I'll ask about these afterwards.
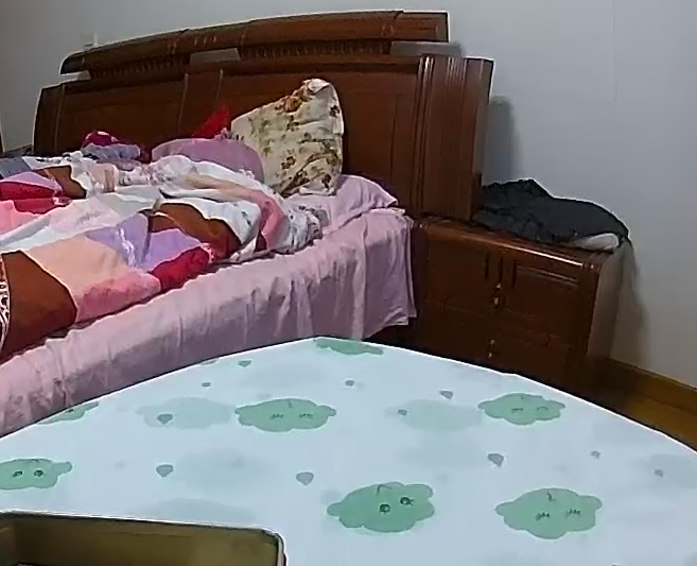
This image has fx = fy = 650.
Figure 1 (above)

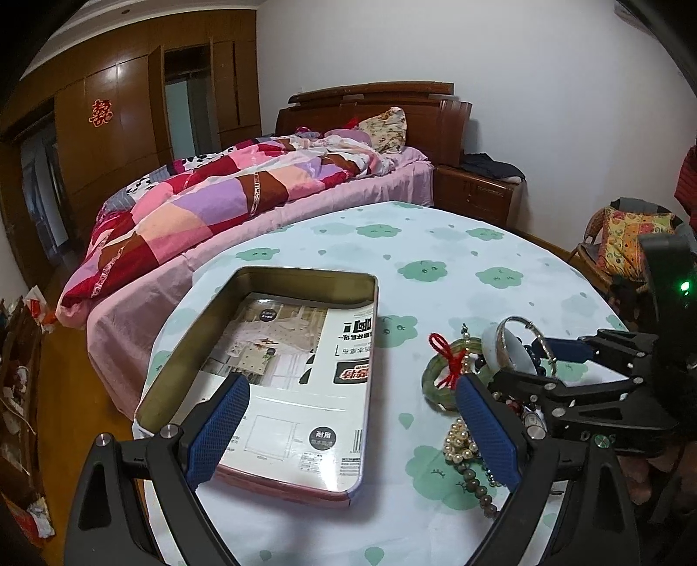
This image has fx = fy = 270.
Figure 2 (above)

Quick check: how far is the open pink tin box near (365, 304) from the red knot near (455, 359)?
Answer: approx. 0.1 meters
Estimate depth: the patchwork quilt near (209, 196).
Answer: approx. 0.8 meters
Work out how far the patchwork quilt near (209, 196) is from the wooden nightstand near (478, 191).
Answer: approx. 1.4 meters
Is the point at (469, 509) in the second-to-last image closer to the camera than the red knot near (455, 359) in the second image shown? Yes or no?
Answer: no
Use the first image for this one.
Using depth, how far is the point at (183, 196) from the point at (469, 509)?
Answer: approx. 1.3 meters
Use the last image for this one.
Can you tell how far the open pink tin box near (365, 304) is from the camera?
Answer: approx. 0.3 meters
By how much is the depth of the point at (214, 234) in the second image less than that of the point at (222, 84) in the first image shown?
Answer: 1.4 meters
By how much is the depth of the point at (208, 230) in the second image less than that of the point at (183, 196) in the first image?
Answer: 0.8 meters
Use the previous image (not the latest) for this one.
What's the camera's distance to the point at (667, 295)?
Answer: approx. 1.8 meters
